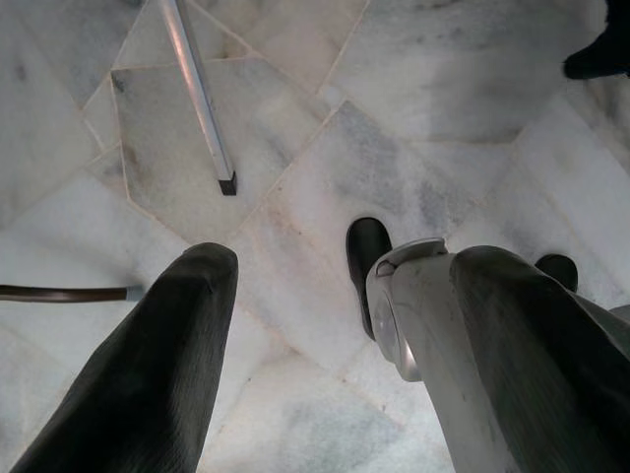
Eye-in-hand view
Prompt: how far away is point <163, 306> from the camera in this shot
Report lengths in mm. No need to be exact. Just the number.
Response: 67

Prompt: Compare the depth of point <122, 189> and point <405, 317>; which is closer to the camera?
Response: point <405, 317>

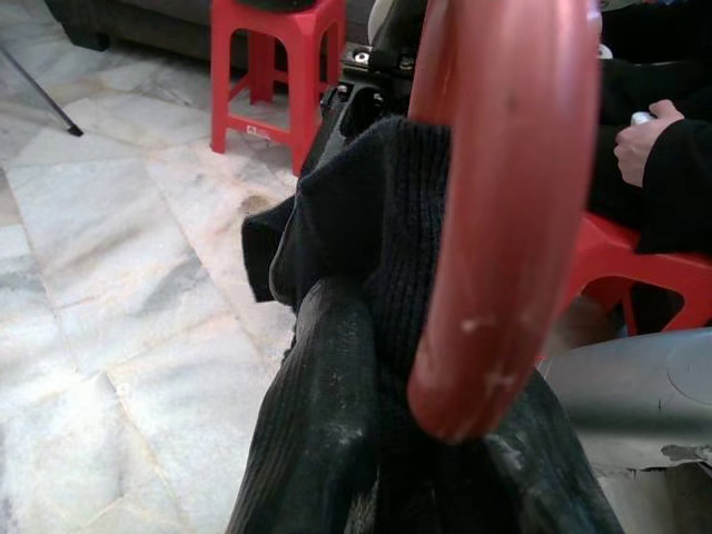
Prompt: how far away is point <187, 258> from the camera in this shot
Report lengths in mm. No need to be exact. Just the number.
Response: 1058

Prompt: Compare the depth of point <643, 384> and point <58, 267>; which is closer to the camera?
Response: point <643, 384>

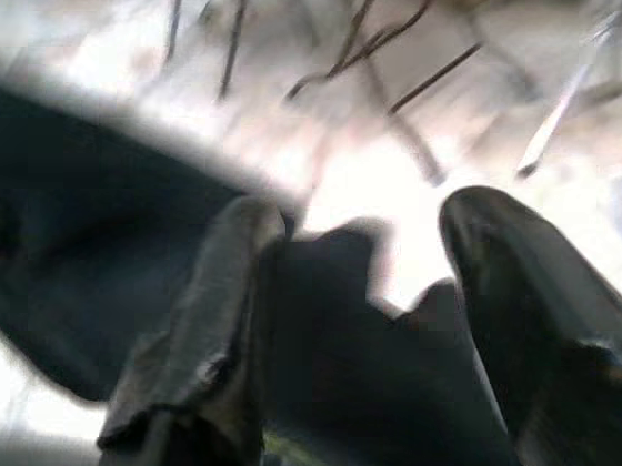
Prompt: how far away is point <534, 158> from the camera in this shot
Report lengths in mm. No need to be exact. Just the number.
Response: 1108

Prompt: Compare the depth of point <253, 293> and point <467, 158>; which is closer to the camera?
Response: point <253, 293>

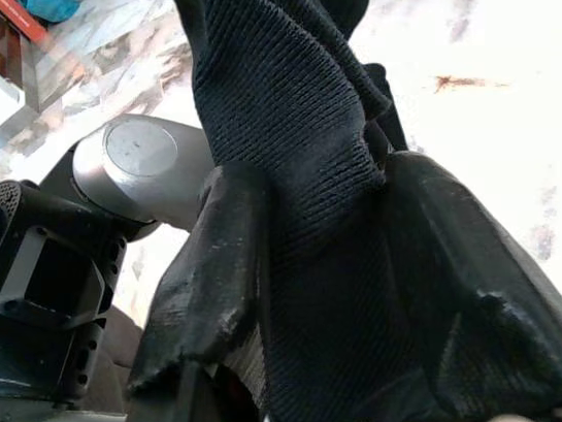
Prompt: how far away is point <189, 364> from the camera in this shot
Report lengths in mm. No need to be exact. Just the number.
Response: 67

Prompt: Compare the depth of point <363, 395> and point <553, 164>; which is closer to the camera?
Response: point <363, 395>

